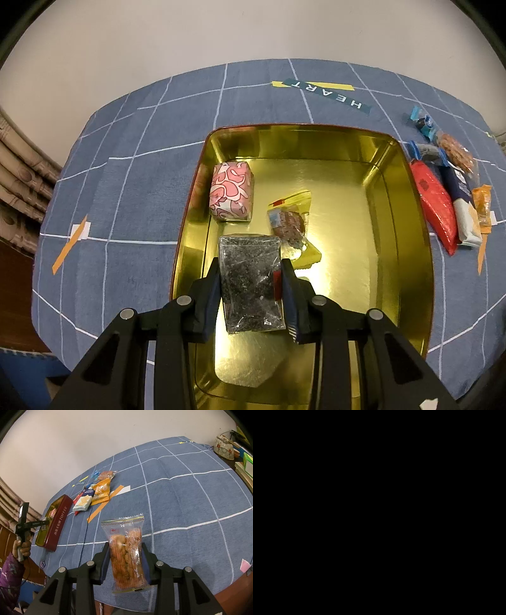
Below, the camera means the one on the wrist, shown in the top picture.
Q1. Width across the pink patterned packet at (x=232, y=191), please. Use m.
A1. 0.037 m

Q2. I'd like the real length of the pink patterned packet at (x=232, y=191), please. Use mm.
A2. 53 mm

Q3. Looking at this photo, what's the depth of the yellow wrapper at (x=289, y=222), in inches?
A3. 5.5 in

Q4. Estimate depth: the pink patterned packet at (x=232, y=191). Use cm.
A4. 15.6 cm

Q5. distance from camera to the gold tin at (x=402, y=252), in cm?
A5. 13.1 cm

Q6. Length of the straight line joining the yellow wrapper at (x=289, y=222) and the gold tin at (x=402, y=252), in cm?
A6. 10.7 cm

